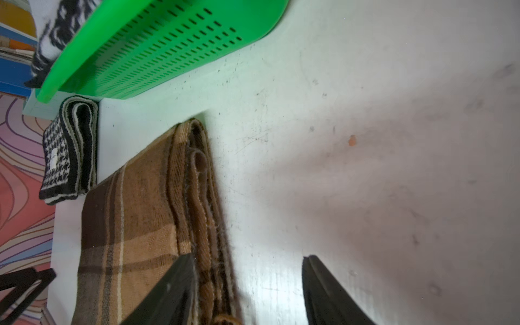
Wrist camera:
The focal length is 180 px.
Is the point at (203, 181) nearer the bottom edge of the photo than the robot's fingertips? no
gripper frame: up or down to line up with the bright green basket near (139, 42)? up
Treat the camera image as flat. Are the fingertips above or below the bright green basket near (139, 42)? below
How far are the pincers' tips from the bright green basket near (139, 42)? approximately 16.5 cm
